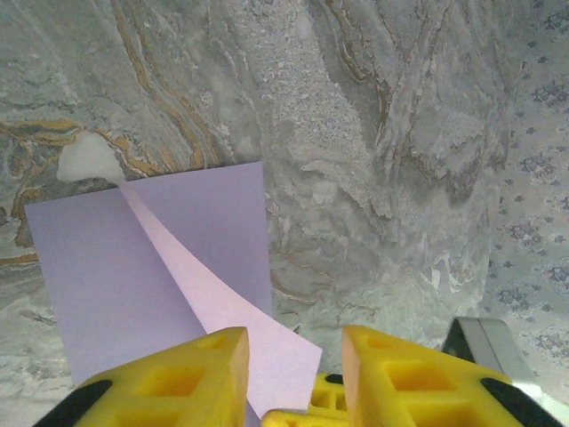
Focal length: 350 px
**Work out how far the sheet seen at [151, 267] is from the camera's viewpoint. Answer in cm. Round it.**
From the viewpoint of this photo, the sheet seen at [151, 267] is 14 cm away.

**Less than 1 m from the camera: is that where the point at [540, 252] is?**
yes

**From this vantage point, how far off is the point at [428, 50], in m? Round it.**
The point at [428, 50] has a depth from the camera of 0.29 m.

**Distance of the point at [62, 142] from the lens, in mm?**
The z-distance from the camera to the point at [62, 142] is 113 mm.

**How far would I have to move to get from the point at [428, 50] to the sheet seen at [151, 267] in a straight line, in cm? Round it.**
Going straight from the point at [428, 50] to the sheet seen at [151, 267] covers 28 cm.

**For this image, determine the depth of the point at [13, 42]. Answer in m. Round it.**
The point at [13, 42] sits 0.10 m from the camera.

